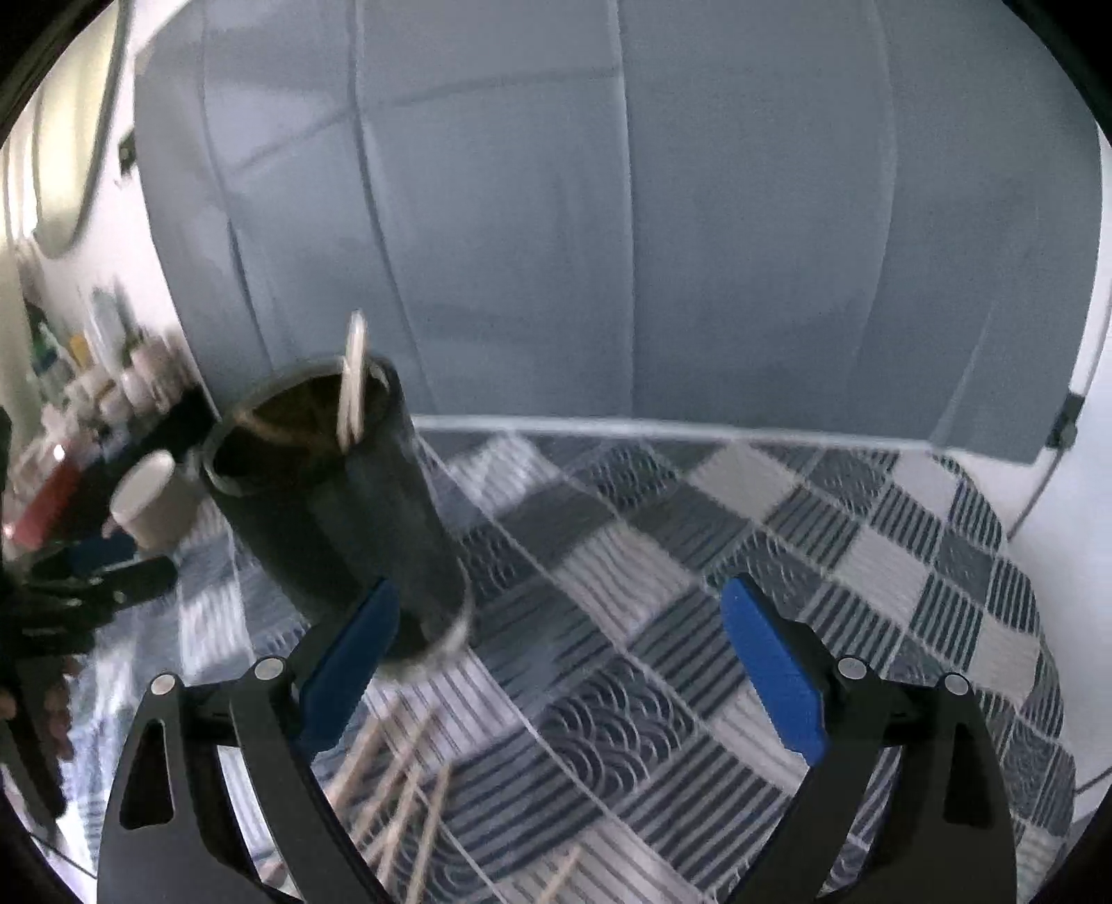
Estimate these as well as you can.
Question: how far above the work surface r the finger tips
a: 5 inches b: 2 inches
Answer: a

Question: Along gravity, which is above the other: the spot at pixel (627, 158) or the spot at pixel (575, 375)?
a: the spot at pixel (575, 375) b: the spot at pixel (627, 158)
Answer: b

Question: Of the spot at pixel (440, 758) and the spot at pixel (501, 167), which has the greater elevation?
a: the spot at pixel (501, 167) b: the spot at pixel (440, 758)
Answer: a

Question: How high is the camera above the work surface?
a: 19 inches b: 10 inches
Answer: b

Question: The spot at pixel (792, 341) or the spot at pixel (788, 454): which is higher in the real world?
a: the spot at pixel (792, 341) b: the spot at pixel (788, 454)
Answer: a

